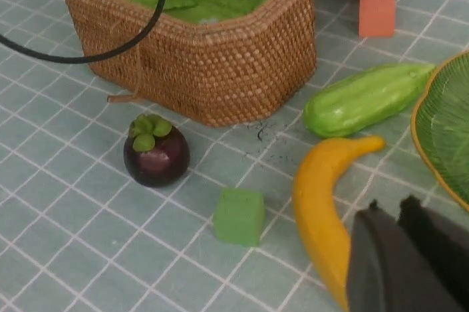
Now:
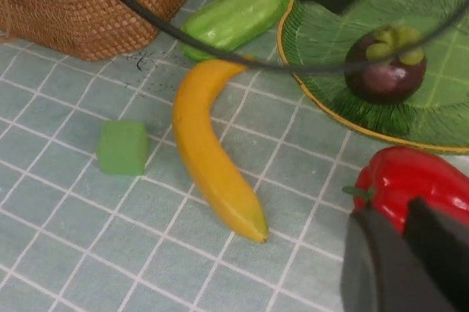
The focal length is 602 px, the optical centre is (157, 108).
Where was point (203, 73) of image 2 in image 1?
[327, 151]
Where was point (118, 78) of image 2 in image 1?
[238, 145]
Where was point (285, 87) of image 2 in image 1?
[416, 174]
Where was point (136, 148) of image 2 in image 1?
[253, 219]
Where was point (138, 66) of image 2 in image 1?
[258, 136]
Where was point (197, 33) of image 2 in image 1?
[324, 110]
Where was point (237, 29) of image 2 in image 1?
[366, 110]
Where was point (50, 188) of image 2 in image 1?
[163, 248]
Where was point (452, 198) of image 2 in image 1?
out of view
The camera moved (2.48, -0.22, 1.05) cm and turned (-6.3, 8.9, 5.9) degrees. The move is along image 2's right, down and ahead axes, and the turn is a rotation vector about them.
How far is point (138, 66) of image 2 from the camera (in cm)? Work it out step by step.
Match in image 1: (258, 136)
Lens distortion: small
Without the rotation = (258, 136) rotated by (6.3, -8.9, -5.9) degrees = (163, 64)
Shift in x = 163 - 138 = 25 px
Pixels from centre = 163 - 157 = 6 px
Depth = (focal length × move right - pixels from centre × move ahead) / shift = (602 × 2.48 - 6 × 1.05) / 25 = (1492.96 - 6.3) / 25 = 1486.66 / 25 = 59.5 cm
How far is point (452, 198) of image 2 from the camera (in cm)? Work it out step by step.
Match in image 1: out of view, so can't triangulate
Depth by eye ≈ 39.2 cm
